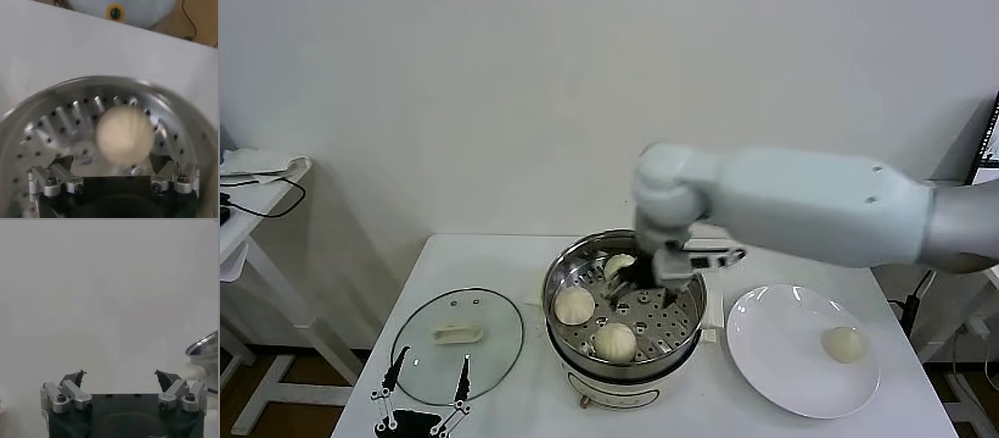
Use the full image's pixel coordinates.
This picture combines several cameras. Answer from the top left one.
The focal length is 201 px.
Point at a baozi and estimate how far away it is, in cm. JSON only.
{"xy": [121, 135], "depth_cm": 23.3}
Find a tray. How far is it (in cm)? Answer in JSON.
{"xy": [41, 143], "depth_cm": 27.0}
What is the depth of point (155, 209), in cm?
12.7
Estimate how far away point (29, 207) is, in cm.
28.9
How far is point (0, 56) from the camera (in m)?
0.382
